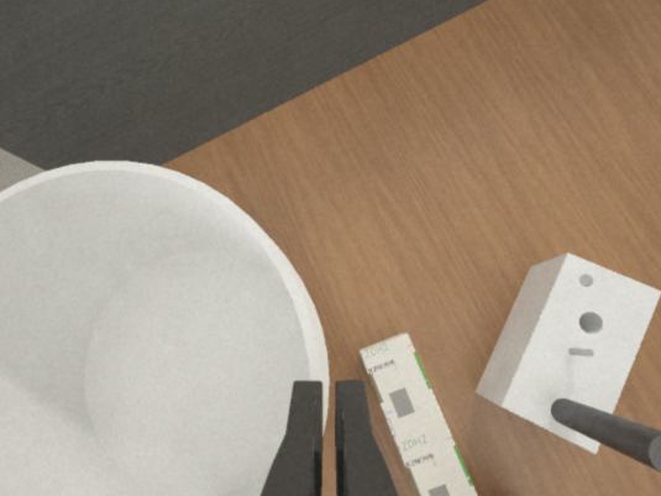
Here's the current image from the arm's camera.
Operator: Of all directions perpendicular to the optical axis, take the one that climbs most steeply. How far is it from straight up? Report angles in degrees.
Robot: 75 deg
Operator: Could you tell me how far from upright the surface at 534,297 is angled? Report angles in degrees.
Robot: 0 deg
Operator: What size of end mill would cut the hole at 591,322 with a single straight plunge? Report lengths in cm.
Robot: 1.3 centimeters
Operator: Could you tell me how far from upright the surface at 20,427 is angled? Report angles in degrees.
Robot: 10 deg
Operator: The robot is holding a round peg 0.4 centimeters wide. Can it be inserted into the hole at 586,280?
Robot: yes
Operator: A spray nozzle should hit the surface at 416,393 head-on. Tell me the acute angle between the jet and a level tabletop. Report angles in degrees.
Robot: 90 deg
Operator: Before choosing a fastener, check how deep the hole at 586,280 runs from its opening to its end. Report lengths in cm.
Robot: 0.6 centimeters
